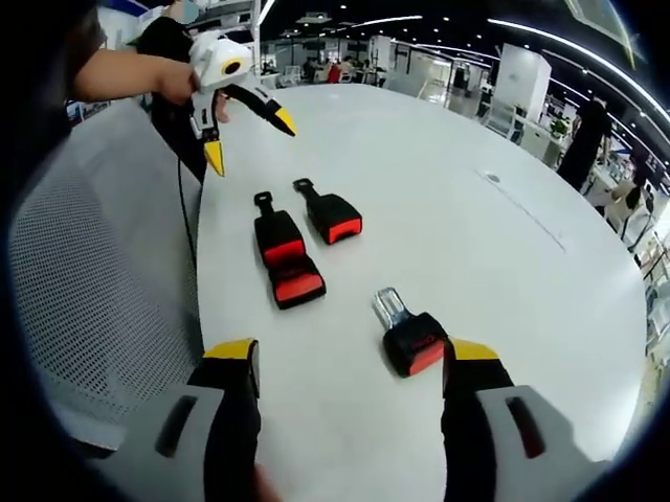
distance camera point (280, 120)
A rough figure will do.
Roughly 24 cm.
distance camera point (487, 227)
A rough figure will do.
Roughly 32 cm.
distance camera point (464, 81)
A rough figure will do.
Roughly 237 cm.
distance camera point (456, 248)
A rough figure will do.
Roughly 28 cm.
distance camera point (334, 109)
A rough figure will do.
Roughly 72 cm.
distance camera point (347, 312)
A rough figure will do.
Roughly 21 cm.
